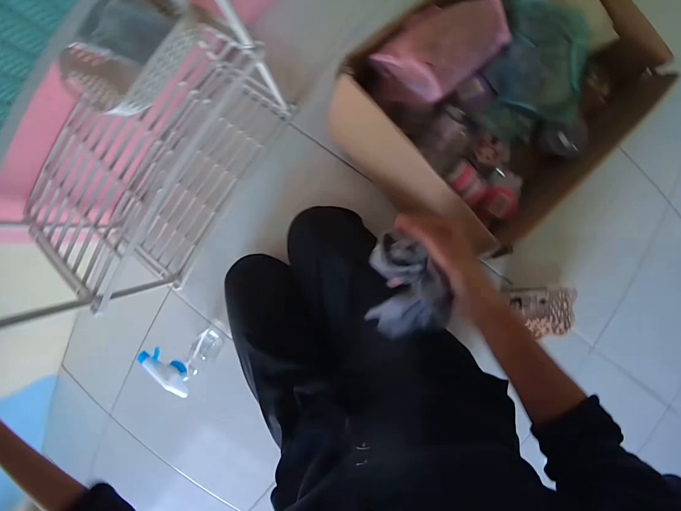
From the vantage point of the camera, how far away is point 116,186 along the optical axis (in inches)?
16.62

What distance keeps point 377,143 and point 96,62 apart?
409 millimetres

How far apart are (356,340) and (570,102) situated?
0.493 m

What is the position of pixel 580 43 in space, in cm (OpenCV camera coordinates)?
(37.7, -33.8, 43.9)

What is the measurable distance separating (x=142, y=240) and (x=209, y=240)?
0.483 feet

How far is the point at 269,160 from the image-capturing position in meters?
0.666

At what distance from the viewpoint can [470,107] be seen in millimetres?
542

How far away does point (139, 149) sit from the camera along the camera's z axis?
416 mm

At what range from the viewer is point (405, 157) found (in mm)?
476

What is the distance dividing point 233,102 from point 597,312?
869 millimetres

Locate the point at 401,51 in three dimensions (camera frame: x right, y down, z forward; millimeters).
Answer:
(76, -269, 442)

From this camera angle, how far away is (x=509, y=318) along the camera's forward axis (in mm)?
310

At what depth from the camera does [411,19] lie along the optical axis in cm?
47.4

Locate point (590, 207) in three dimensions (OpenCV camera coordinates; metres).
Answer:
(0.529, -0.096, 0.669)

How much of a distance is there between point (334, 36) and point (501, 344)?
2.173ft

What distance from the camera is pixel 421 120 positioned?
1.790 feet

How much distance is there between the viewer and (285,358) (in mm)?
500

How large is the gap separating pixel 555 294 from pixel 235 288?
0.595 metres
